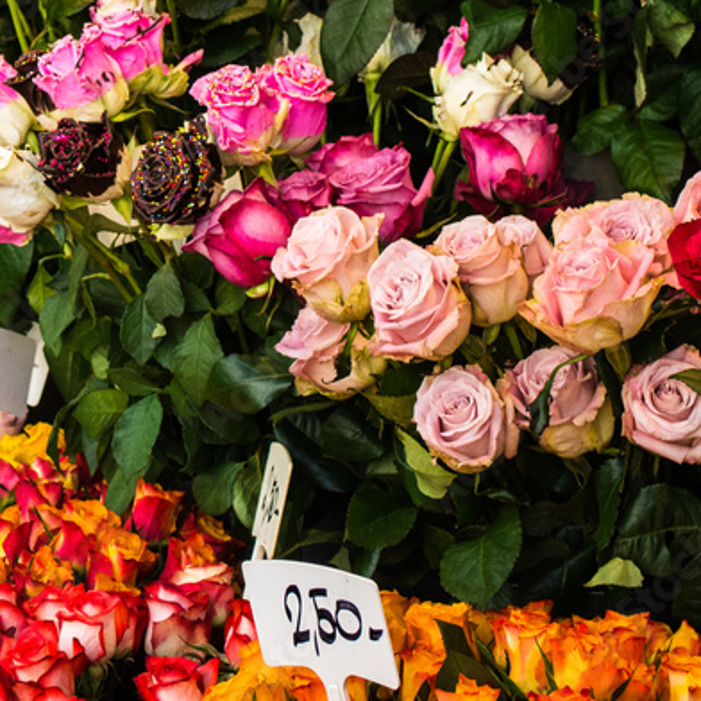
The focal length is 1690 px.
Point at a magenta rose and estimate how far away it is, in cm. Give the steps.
Location: (517, 168)
Endpoints: (460, 142), (585, 199)
Apparent size = √((585 − 460)² + (199 − 142)²) = 137 px
Physical size ≈ 7.1 cm
Depth = focal length × physical size / apparent size = 1690 × 7.1 / 137 = 87.6 cm
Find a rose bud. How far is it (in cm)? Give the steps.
Location: (564, 401)
Endpoints: (521, 362), (605, 446)
Apparent size = √((605 − 521)² + (446 − 362)²) = 119 px
Physical size ≈ 5.7 cm
Depth = focal length × physical size / apparent size = 1690 × 5.7 / 119 = 80.9 cm
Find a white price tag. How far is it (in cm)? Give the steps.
Location: (270, 501)
Endpoints: (258, 558), (281, 446)
Apparent size = √((281 − 258)² + (558 − 446)²) = 114 px
Physical size ≈ 6.2 cm
Depth = focal length × physical size / apparent size = 1690 × 6.2 / 114 = 91.9 cm
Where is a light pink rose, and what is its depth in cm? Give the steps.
Location: (594, 292)
Endpoints: (530, 322), (653, 263)
Apparent size = √((653 − 530)² + (322 − 263)²) = 136 px
Physical size ≈ 6.2 cm
Depth = focal length × physical size / apparent size = 1690 × 6.2 / 136 = 77.0 cm
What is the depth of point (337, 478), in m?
0.918
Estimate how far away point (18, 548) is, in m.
0.967
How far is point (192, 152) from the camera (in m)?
0.856
